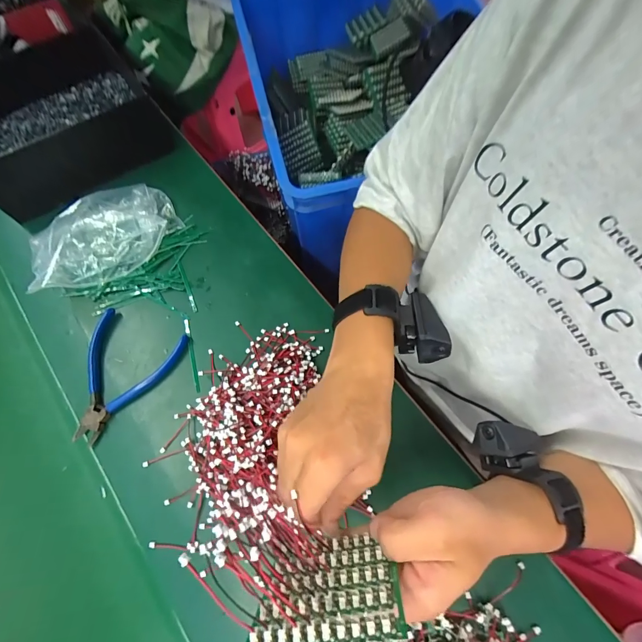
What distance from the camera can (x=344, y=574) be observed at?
8.13 inches

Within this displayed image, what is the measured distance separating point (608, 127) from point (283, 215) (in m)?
0.76

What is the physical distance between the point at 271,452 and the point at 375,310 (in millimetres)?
164

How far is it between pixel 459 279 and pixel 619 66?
0.500ft

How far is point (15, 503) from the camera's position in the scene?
0.42 m

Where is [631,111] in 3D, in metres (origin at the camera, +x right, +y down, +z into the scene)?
(0.152, -0.103, 0.167)

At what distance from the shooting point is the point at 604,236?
18.7cm

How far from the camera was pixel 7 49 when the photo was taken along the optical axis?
51.3cm

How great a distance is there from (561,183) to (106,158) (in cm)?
53.3

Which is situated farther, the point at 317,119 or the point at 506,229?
the point at 317,119

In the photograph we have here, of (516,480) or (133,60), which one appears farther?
(133,60)

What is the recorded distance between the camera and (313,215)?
589mm

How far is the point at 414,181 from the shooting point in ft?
0.99

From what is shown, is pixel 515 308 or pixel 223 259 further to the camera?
pixel 223 259

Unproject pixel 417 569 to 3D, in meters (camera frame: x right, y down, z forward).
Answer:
(0.058, 0.150, 0.205)

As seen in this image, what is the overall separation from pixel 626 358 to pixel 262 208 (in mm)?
786

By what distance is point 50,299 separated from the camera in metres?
0.42

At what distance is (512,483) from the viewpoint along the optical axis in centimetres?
27.6

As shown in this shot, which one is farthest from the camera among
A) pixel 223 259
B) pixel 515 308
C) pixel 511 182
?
pixel 223 259

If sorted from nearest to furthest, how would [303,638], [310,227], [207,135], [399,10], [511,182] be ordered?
[303,638], [511,182], [310,227], [399,10], [207,135]

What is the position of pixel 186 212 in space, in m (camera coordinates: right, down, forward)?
(-0.182, -0.146, 0.461)

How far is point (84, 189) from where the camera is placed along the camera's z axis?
48.2 cm

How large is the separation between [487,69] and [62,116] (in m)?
0.56
